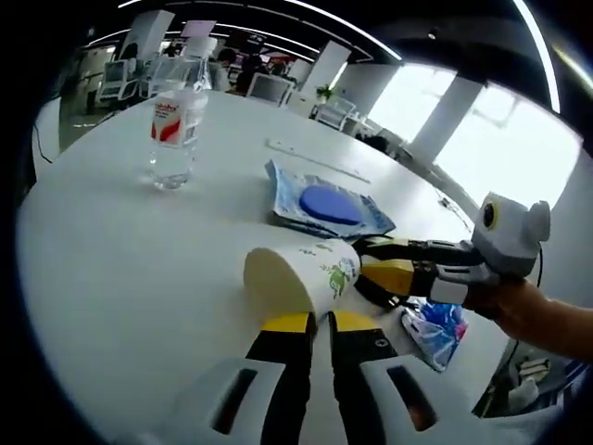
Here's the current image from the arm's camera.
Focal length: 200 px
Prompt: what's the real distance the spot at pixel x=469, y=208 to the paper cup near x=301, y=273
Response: 99.3 inches.

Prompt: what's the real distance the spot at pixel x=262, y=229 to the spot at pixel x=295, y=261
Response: 4.6 inches.

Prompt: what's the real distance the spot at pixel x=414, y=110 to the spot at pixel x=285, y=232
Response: 149.8 inches.

